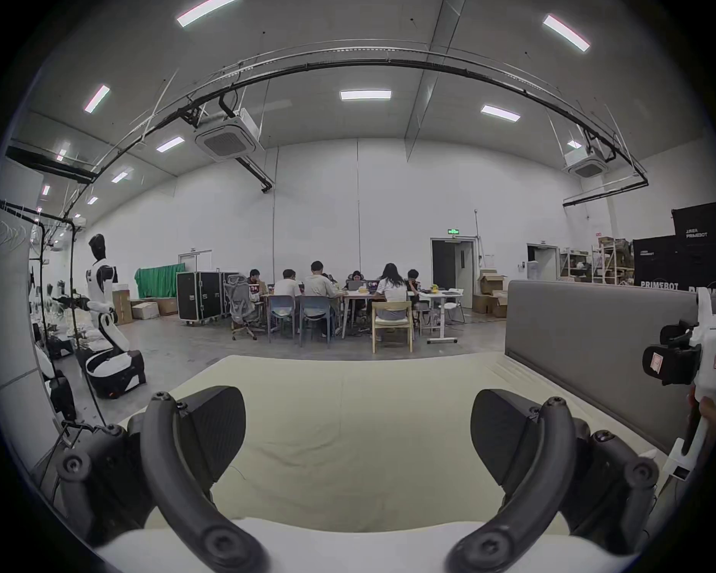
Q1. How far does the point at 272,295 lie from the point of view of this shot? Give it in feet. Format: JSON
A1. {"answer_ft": 11.0}

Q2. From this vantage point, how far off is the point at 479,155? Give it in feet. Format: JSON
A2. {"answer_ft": 19.4}

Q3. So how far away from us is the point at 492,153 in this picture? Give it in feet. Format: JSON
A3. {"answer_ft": 19.4}

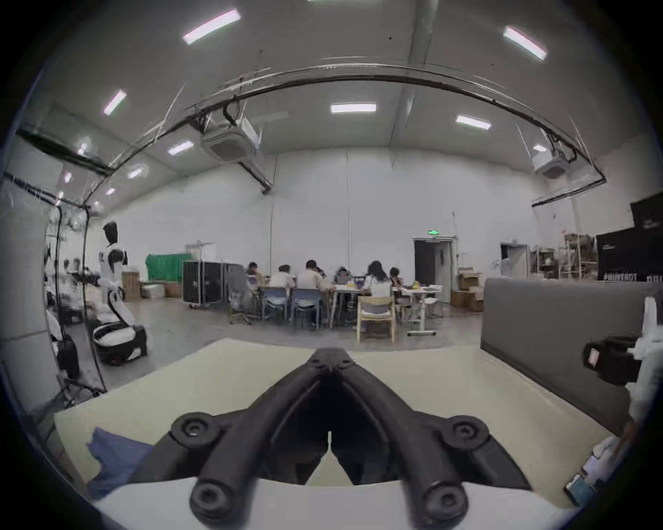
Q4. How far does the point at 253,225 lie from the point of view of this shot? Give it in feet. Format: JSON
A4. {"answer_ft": 21.4}

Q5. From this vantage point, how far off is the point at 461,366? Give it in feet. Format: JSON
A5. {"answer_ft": 2.9}

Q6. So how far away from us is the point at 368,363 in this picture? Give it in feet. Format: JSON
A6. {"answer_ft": 3.6}

